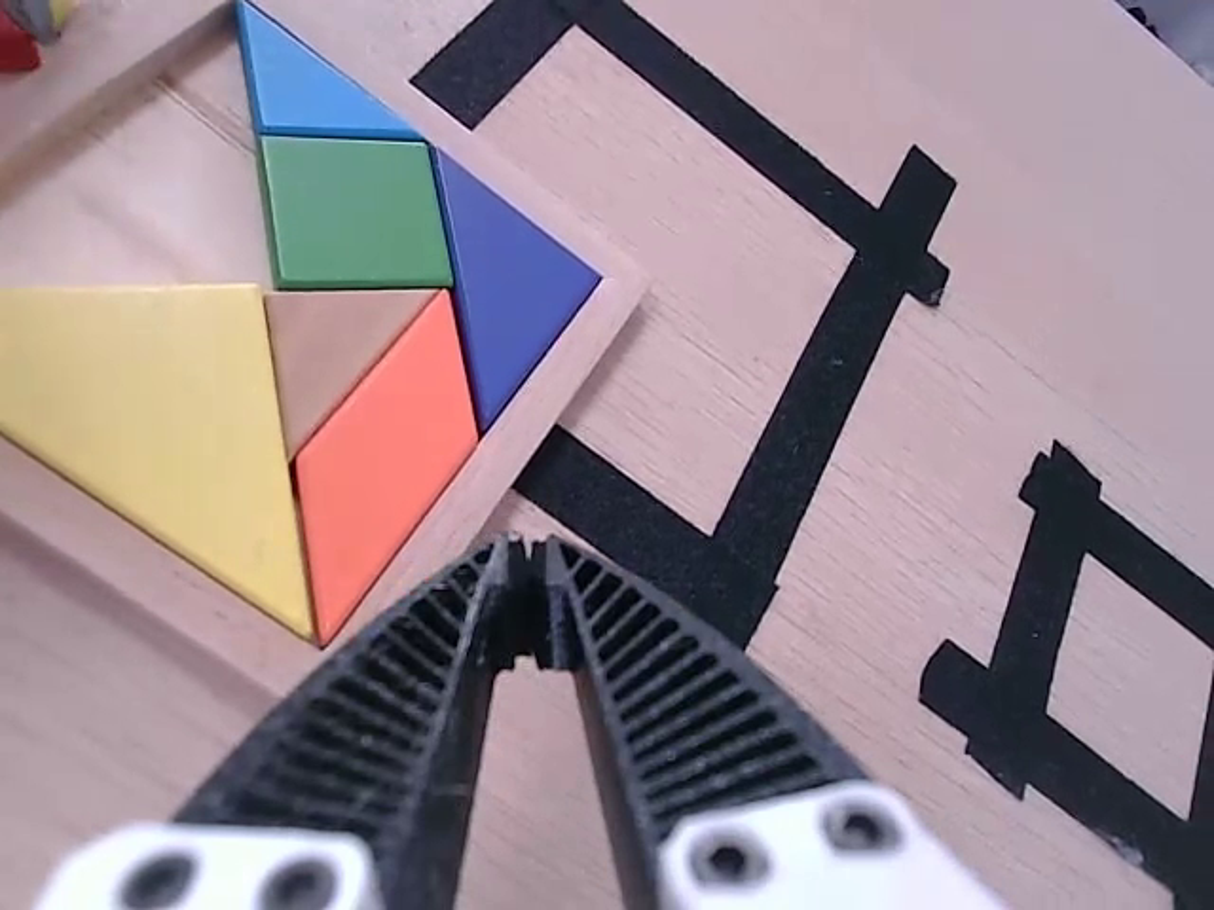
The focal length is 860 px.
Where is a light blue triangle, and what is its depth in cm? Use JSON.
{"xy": [300, 95], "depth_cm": 18.8}
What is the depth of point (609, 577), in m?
0.116
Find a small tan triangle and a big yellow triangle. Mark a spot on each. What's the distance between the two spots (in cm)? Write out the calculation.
Small tan triangle: at (331, 336), depth: about 17.0 cm
Big yellow triangle: at (137, 389), depth: about 15.4 cm
Difference across the image: about 3.1 cm
Depth difference = 17.0 - 15.4 = 1.6 cm
Straight-line distance = sqrt(difference across the image^2 + depth difference^2) = sqrt(3.1^2 + 1.6^2) = 3.5 cm
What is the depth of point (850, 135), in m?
0.262
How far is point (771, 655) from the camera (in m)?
0.192
